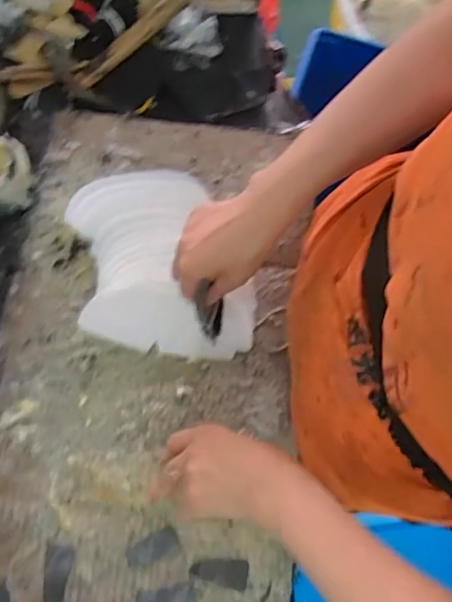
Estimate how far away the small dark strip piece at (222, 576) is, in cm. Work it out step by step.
Endpoints: (190, 566), (248, 578)
Actual size ≈ 5.6 cm
Apparent size = √((248 - 190)² + (578 - 566)²) = 59 px
Focal length ≈ 520 px
Distance = focal length × actual size / apparent size = 520 × 5.6 / 59 = 49.4 cm
